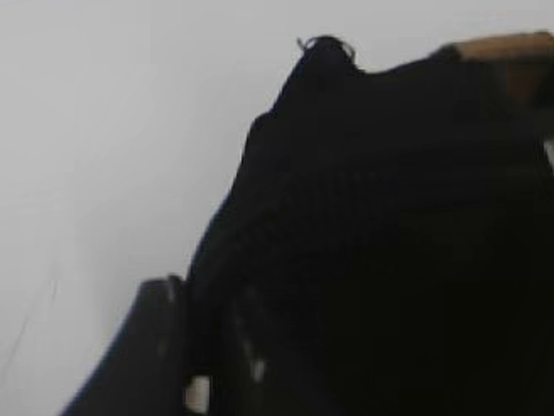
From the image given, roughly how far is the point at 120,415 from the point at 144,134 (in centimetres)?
35.1

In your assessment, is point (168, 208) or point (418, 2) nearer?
point (168, 208)

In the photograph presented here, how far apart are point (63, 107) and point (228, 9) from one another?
5.43 inches

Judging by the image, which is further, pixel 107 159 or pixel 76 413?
pixel 107 159

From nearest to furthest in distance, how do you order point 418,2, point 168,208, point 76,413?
point 76,413, point 168,208, point 418,2

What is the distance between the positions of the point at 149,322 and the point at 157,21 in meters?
0.415

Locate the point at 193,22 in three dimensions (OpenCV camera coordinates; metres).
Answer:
(-0.051, -0.113, 0.497)

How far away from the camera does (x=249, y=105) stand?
455 millimetres

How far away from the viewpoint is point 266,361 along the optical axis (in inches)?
3.76

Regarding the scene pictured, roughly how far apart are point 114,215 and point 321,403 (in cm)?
30.7

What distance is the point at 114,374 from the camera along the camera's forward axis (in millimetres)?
91

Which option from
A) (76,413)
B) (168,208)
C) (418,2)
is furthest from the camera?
(418,2)

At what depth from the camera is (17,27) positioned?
1.531ft

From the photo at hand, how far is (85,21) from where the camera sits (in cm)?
48.2

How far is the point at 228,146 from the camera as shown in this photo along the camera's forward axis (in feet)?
1.409

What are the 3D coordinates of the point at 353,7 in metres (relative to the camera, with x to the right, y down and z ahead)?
(0.050, -0.131, 0.540)

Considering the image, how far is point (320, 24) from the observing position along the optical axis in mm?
520

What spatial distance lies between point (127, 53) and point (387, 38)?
165 mm

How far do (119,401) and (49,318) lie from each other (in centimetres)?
27.0

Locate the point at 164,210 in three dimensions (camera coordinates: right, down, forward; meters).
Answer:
(-0.053, 0.001, 0.393)

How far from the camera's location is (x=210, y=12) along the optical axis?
506 millimetres

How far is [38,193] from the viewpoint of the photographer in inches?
15.22

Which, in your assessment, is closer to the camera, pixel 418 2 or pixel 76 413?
pixel 76 413
